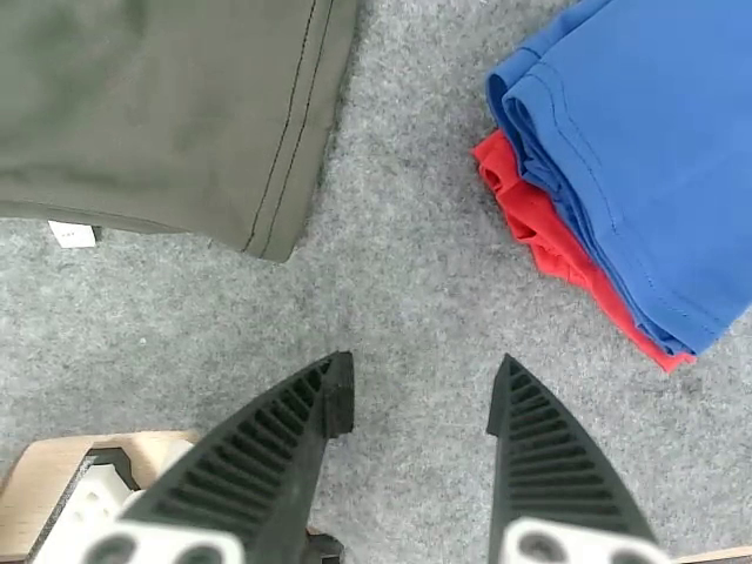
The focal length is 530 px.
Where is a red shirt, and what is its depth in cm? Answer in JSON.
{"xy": [529, 210], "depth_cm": 23.4}
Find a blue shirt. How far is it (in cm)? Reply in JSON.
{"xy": [658, 140], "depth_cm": 22.3}
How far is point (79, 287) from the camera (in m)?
0.22
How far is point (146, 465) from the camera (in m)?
0.24
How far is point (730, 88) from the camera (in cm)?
22.8
